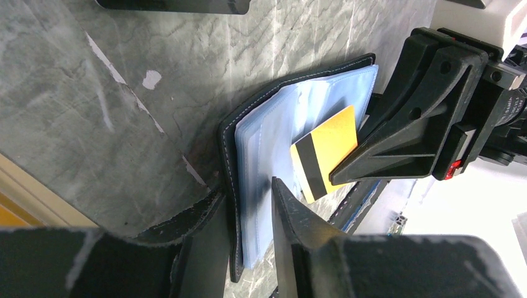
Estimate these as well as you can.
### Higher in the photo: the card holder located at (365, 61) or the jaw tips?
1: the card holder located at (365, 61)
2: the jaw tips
1

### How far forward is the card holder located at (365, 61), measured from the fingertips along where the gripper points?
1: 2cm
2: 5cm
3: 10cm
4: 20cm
3

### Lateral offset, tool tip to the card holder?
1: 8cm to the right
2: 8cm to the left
1

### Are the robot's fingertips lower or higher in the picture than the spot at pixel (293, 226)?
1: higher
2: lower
1

